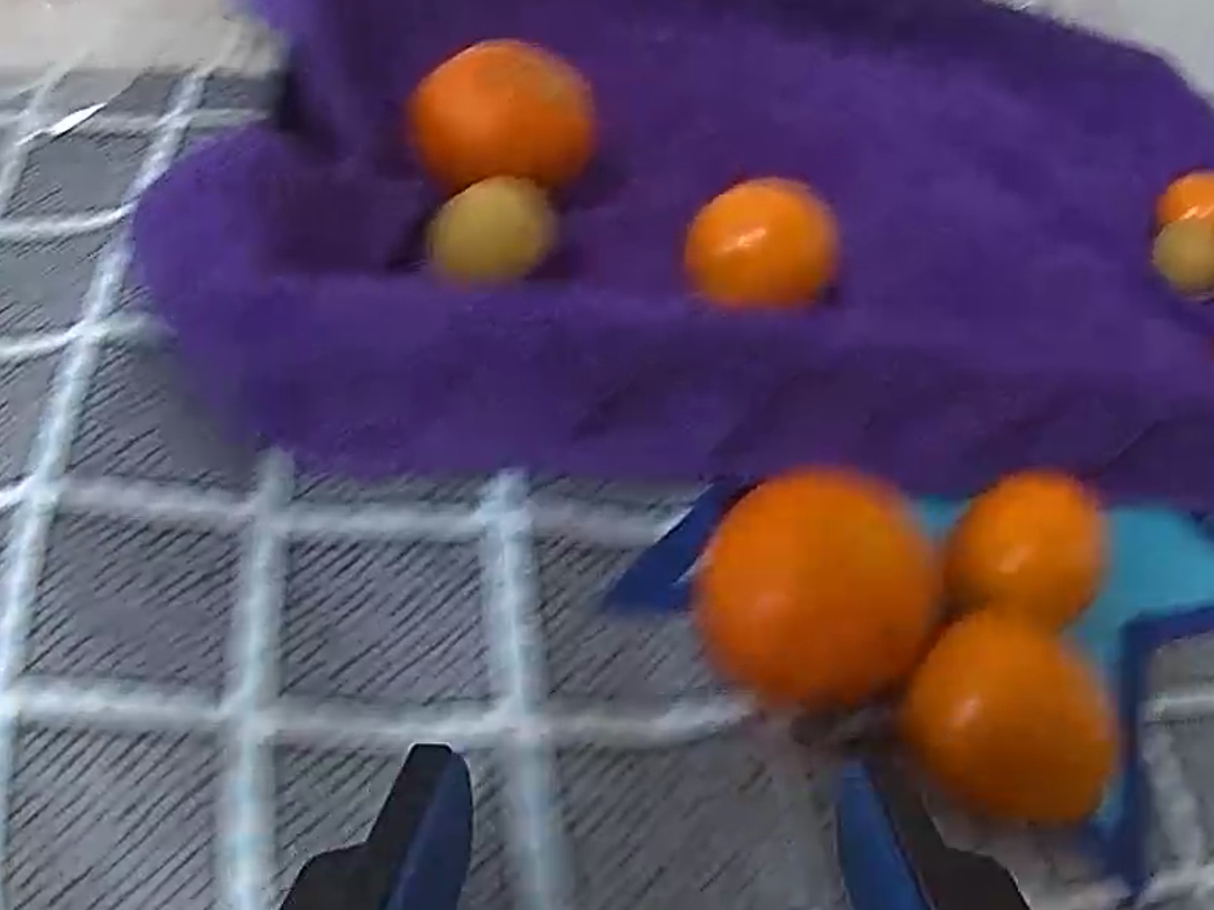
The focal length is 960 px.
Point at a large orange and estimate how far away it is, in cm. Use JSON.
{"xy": [821, 588], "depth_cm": 14.3}
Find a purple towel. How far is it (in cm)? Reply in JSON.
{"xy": [993, 153], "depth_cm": 28.6}
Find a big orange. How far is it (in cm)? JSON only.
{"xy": [500, 111], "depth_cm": 18.9}
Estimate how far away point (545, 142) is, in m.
0.194
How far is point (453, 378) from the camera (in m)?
0.150
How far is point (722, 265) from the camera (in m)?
0.188
